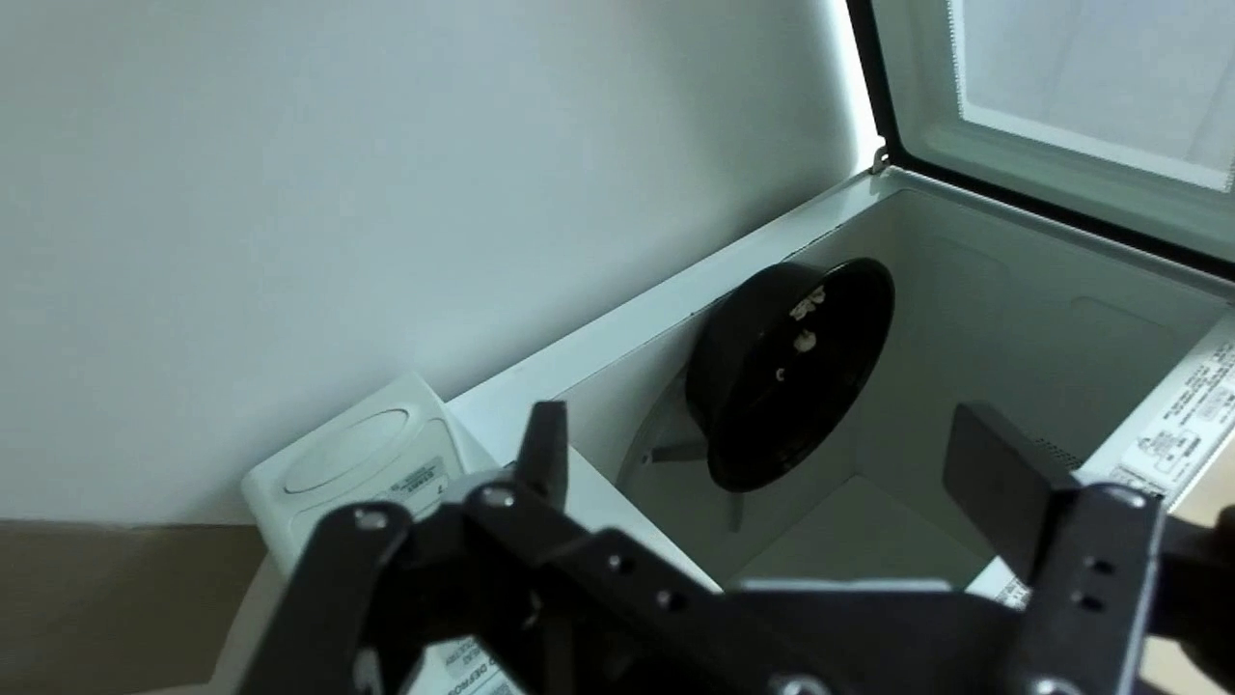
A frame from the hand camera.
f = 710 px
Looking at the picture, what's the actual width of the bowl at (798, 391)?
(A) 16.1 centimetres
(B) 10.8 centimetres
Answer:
(A)
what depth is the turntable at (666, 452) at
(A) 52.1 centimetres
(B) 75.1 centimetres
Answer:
(A)
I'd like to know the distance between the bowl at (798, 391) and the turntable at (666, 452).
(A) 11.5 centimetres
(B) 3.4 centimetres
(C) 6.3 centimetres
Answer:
(A)
